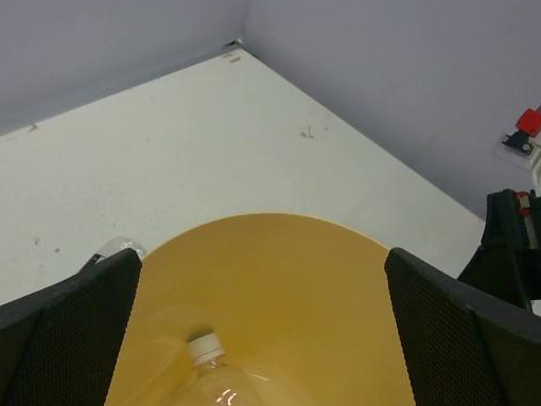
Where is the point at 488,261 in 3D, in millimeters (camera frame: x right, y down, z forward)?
(180, 48, 335)

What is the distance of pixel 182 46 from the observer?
78.2 cm

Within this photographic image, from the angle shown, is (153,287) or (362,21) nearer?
(153,287)

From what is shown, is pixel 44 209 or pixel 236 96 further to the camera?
pixel 236 96

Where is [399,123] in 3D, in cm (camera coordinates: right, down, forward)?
(24.0, -14.8, 76.5)

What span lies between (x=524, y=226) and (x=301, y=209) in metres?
0.332

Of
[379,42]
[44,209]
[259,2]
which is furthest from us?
[259,2]

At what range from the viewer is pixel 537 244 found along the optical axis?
310mm

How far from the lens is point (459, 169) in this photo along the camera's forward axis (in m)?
0.728

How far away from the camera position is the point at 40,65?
0.589 m

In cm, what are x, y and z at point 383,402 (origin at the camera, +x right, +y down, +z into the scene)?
(8.7, 15.4, 31.3)

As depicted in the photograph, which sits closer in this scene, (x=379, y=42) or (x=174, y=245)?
(x=174, y=245)

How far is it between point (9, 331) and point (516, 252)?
1.107ft

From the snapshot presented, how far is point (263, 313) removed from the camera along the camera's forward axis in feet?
1.139

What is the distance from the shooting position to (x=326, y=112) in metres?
0.787

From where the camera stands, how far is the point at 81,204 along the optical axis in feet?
1.744

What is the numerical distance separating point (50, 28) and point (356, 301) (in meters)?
0.544

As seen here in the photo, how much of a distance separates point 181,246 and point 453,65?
1.926 feet

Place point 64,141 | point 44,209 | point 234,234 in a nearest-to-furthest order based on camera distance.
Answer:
point 234,234 → point 44,209 → point 64,141

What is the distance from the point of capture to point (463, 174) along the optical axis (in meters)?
0.730

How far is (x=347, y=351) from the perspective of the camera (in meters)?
0.333

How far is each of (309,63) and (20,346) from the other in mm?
822

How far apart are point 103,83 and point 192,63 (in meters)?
0.194
